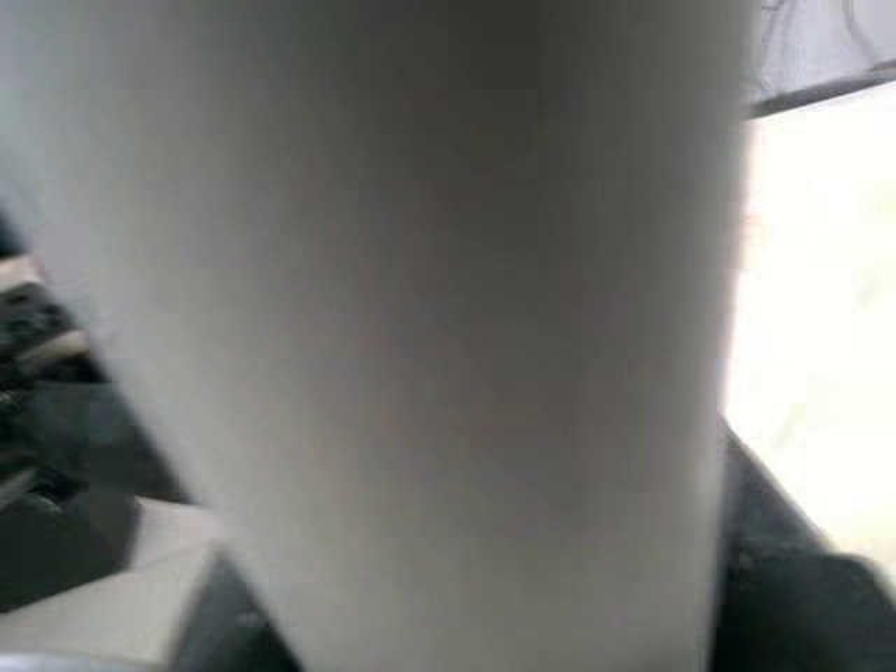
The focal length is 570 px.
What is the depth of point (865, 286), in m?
0.248
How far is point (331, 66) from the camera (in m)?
0.032
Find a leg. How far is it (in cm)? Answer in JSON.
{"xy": [422, 322], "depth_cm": 4.0}
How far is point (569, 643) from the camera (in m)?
0.059
